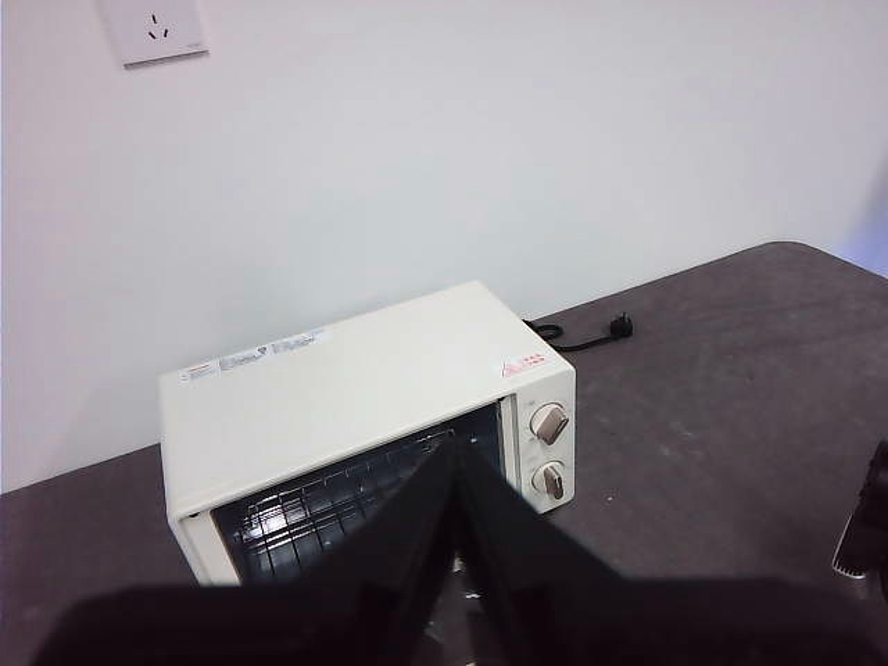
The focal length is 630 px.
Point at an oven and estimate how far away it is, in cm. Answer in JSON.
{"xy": [347, 389], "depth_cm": 57.7}
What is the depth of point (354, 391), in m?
0.574
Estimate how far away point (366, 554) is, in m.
0.085
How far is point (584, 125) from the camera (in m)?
0.897
